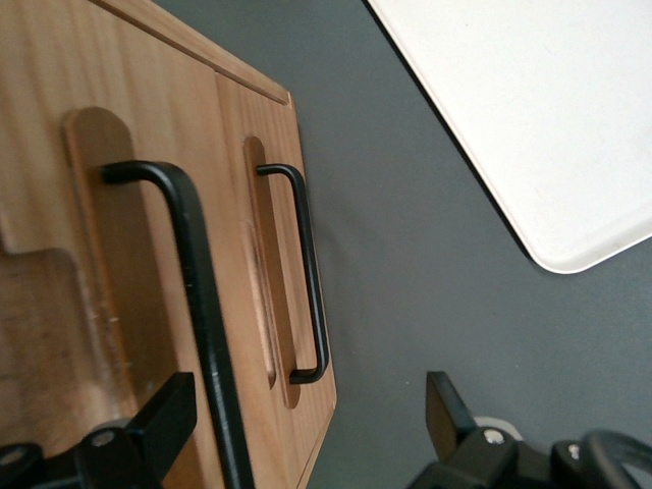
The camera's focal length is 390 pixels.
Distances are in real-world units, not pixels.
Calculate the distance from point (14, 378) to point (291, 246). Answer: Around 235 mm.
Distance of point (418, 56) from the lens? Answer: Around 364 mm.
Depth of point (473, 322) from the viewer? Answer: Around 401 mm.
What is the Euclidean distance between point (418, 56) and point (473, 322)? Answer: Around 266 mm.
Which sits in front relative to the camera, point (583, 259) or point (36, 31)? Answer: Point (36, 31).
